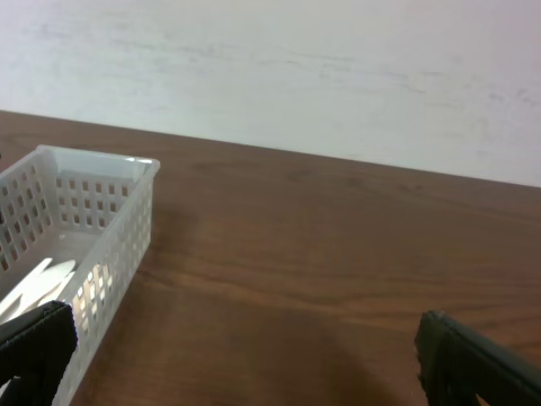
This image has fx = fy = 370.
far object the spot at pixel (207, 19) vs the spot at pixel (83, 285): spot at pixel (207, 19)
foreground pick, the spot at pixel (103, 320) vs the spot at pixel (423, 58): spot at pixel (103, 320)
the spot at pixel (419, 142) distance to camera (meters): 0.592
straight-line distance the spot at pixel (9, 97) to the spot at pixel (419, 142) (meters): 0.698
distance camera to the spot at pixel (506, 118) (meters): 0.563
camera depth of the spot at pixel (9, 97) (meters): 0.604
